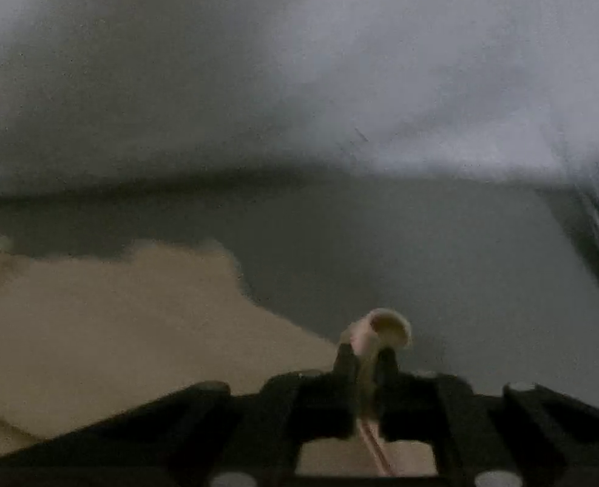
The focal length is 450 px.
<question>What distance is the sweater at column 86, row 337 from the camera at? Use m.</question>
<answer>0.317 metres.</answer>
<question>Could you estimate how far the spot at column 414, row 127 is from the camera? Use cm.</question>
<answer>48.8 centimetres.</answer>
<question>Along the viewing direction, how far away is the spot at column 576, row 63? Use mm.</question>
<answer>423 millimetres.</answer>
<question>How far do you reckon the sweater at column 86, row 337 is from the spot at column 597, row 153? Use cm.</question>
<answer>59.0 centimetres.</answer>
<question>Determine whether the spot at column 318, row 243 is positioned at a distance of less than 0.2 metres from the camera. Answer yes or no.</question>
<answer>No.</answer>
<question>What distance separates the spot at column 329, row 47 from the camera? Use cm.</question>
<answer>43.2 centimetres.</answer>
